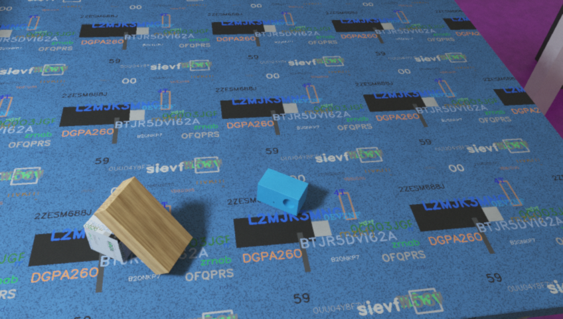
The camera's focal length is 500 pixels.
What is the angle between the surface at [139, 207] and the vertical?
About 44 degrees

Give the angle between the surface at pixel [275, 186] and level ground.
About 1 degree

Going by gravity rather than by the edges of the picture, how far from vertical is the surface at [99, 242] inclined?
About 0 degrees

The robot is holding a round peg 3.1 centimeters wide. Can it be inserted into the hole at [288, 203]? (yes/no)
No

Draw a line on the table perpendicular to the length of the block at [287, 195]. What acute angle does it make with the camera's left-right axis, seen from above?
About 70 degrees

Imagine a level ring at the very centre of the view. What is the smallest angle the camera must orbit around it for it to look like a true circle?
About 45 degrees

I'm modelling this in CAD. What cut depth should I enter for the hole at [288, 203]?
About 0.7 centimeters

